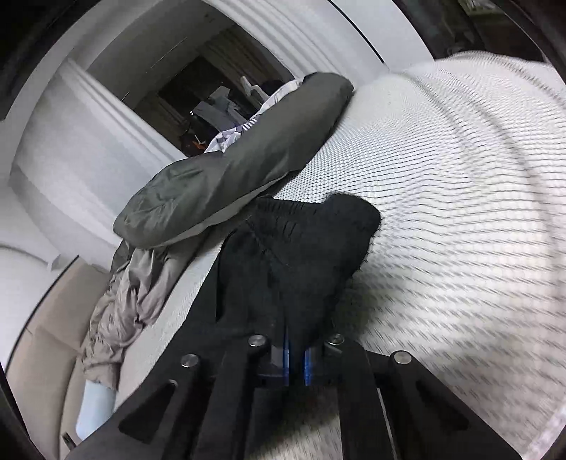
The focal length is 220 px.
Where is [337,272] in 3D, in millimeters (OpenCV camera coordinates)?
(27, 18, 116)

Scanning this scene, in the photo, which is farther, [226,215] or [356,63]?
[356,63]

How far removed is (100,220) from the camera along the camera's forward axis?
1407 millimetres

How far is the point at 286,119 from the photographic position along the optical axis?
484mm

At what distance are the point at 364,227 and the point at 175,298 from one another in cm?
68.1

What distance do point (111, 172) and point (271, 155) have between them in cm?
170.8

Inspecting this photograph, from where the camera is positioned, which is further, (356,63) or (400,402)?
(356,63)

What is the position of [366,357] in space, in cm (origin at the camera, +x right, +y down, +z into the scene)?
(3.0, 4.4, 6.9)

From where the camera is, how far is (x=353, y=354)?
7.2 cm

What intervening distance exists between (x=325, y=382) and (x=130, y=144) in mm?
1905

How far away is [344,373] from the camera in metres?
0.062

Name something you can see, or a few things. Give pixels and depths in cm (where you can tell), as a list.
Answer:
- dark doorway [198, 99]: 302.0 cm
- pants [304, 244]
- dark olive cushion [241, 163]: 46.8 cm

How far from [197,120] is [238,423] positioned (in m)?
3.927

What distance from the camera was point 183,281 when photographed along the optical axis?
648mm

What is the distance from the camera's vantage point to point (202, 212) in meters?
0.498

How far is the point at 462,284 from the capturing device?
0.126 m

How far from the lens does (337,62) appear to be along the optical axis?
136.1 centimetres

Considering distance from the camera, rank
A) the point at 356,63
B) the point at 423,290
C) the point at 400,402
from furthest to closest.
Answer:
the point at 356,63 > the point at 423,290 > the point at 400,402
